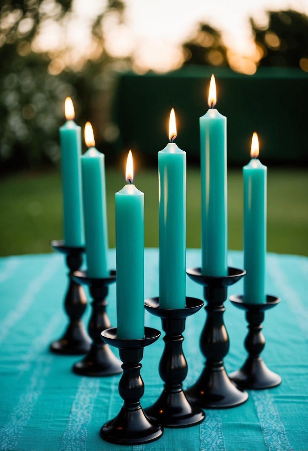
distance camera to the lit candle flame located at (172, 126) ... 0.69 metres
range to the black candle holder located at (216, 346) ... 0.74 metres
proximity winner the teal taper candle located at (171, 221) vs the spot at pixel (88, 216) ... the teal taper candle located at (171, 221)
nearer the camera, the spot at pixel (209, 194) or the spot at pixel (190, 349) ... the spot at pixel (209, 194)
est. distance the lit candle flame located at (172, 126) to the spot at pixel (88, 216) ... 0.17 metres
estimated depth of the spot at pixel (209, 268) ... 0.73 metres
